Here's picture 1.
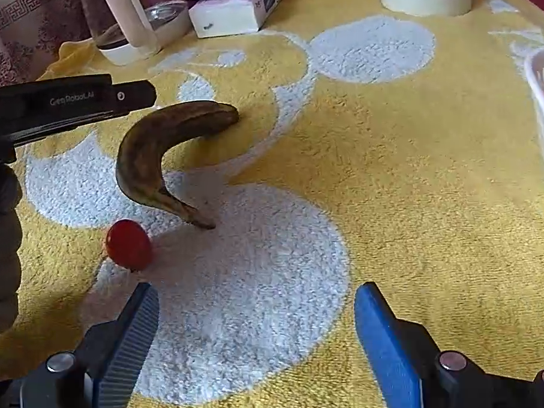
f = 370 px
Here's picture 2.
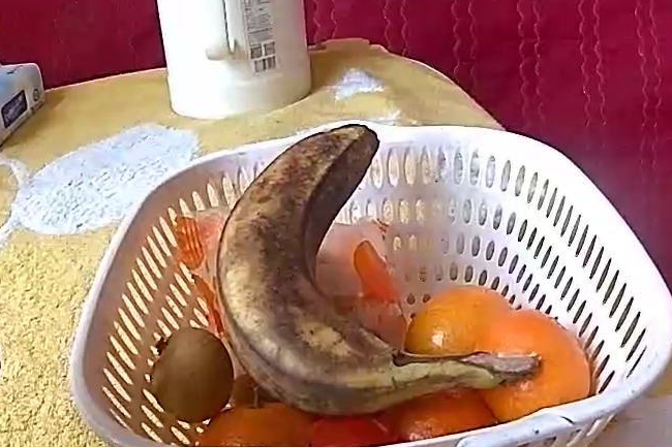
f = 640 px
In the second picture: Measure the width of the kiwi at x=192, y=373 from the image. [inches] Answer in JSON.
{"result_in": 1.0}
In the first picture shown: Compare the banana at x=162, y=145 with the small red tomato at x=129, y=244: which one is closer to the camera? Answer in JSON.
{"result": "small red tomato"}
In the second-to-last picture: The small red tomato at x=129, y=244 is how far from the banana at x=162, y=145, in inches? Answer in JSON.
{"result_in": 2.9}
